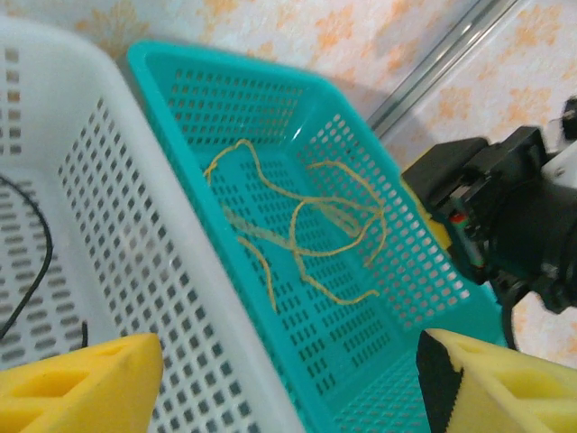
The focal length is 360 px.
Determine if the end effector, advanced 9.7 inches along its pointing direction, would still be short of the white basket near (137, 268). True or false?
False
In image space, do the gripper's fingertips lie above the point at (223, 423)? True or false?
True
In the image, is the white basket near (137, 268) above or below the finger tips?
Above
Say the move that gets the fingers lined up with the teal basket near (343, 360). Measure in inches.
Right: 2.1 inches and down: 7.6 inches
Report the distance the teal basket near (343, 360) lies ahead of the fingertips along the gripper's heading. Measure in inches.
6.8 inches
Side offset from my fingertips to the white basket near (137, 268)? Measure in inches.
Left: 3.6 inches
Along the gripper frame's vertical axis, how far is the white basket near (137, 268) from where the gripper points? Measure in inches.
Down: 2.0 inches
